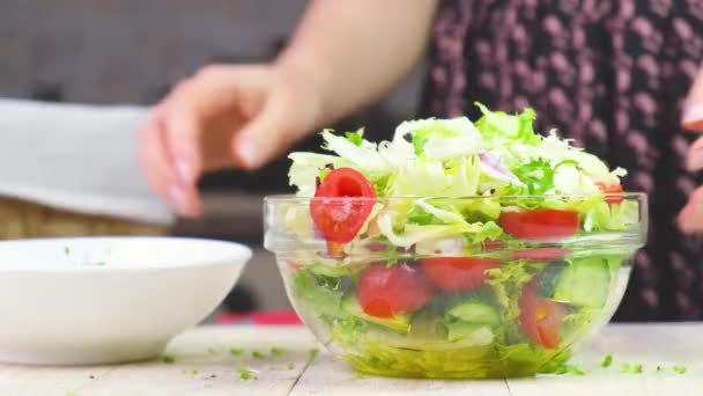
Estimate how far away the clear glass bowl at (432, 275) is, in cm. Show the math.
Opposite edges: (264, 246), (643, 244)
Real size ≈ 20.3 cm
Apparent size = √((643 − 264)² + (246 − 244)²) = 379 px
Focal length ≈ 1610 px
Distance from the camera = focal length × real size / apparent size = 1610 × 20.3 / 379 = 86.2 cm
